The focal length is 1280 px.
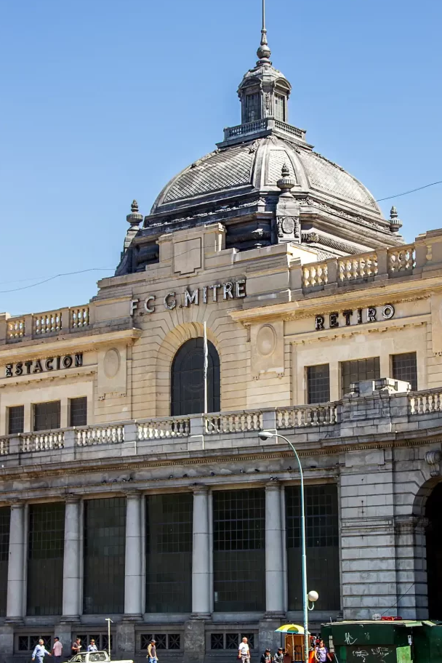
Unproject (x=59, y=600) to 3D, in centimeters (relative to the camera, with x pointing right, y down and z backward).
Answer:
(-704, 1178, -5580)

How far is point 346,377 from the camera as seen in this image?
56.0m

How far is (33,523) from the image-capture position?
188 feet

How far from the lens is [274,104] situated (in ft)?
245

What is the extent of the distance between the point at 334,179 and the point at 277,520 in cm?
2588

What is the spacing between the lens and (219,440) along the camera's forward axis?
5179 cm

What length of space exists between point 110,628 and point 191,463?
307 inches

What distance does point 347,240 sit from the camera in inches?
2608

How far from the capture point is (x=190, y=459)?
171 feet

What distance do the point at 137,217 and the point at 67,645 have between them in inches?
1028

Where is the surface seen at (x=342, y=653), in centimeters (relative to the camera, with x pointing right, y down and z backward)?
(412, 1087, -4318)

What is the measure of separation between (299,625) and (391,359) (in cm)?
1250

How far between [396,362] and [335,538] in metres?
9.18

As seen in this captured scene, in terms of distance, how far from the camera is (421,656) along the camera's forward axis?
4257cm

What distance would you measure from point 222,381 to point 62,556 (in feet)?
35.9

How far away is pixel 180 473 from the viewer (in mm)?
52522

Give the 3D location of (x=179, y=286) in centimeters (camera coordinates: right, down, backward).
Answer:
(-199, -220, -6185)

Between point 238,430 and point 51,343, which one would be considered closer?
point 238,430

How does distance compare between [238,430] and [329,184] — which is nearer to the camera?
[238,430]

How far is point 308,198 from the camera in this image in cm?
6531
